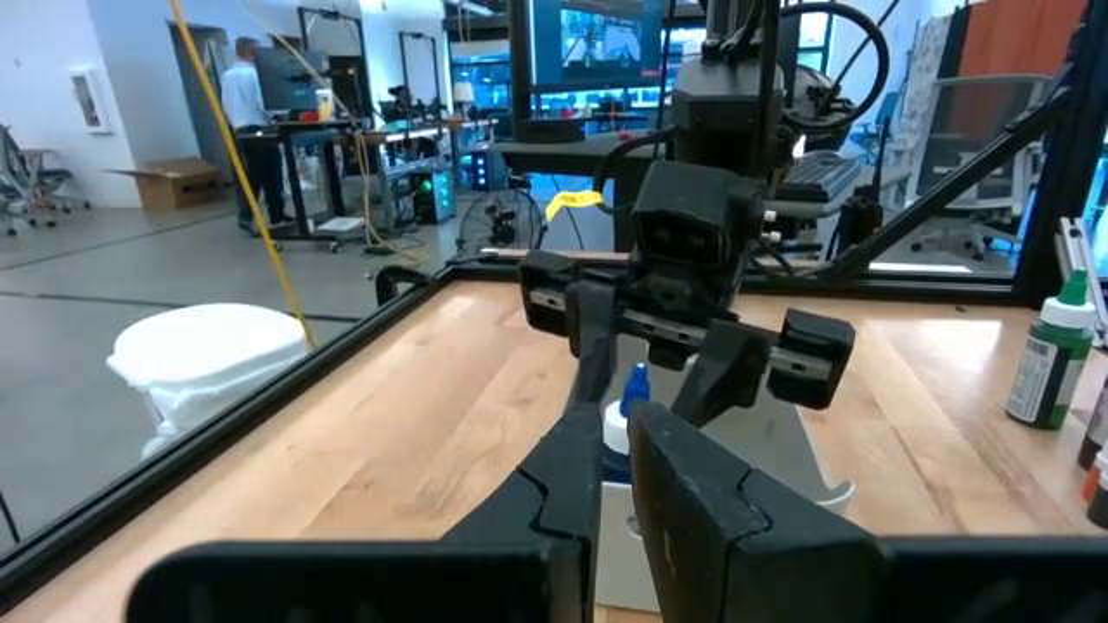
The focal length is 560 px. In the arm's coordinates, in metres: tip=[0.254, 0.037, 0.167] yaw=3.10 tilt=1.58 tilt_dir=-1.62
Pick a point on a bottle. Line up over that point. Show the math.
Bottle: at (1060, 340)
Going straight down, the gripper lands: below the image
Gap right in the image ≈ 0.343 m
Gap up in the image ≈ 0.269 m
Image right, in the arm's axes = (cos(yaw), sin(yaw)) = (cos(3.10), sin(3.10)) = (-0.999, 0.042)
Image up, in the arm's axes = (-sin(yaw), cos(yaw)) = (-0.042, -0.999)
Move = gap right × image right + gap up × image up = 0.343 × (-0.999, 0.042) + 0.269 × (-0.042, -0.999) = (-0.354, -0.254) m
New position = tip + move = (0.254, 0.037) + (-0.354, -0.254) = (-0.100, -0.217) m
Length of the move = √((-0.354)² + (-0.254)²) = 0.436 m
Already lined up (within 0.02 m)? 0.436 ≥ 0.02, so no
